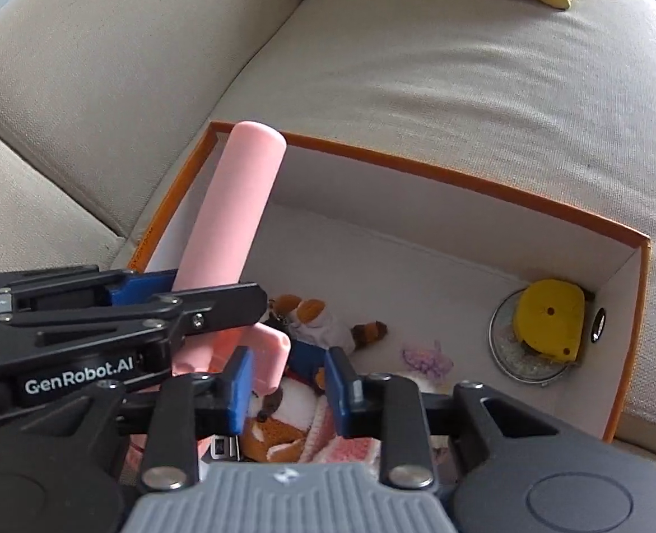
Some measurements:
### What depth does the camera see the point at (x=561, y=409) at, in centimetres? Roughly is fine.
25 cm.

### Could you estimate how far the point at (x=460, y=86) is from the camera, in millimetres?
402 mm.

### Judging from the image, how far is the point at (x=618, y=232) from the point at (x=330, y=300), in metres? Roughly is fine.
0.22 m.

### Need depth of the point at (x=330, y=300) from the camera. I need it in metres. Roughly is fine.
0.33 m.

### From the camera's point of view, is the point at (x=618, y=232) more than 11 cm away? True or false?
True.

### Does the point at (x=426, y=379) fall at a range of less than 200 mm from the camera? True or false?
False.

